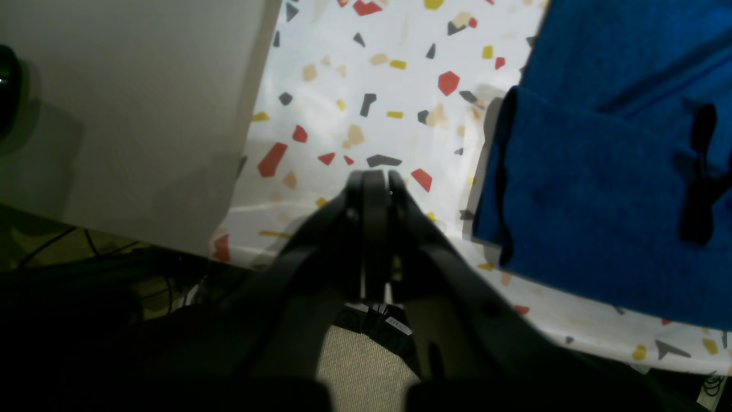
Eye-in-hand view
distance the flecked cover at 366,86 to pixel 553,331: 6.7 inches
Euclidean distance pixel 553,46 to pixel 268,238: 7.9 inches
depth of pixel 485,52: 7.3 inches
